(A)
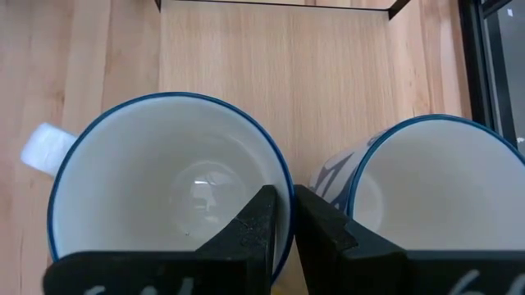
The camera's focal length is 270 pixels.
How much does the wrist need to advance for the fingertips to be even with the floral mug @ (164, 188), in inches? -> Approx. 1.0 in
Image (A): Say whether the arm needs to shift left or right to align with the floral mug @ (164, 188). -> Left
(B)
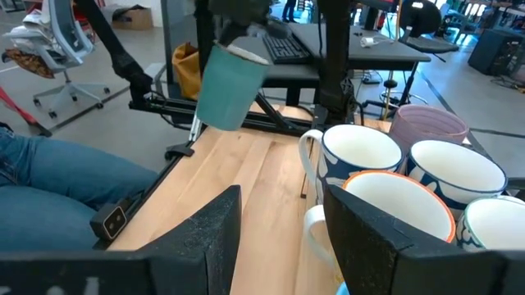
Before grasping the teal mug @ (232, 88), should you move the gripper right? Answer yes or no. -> No
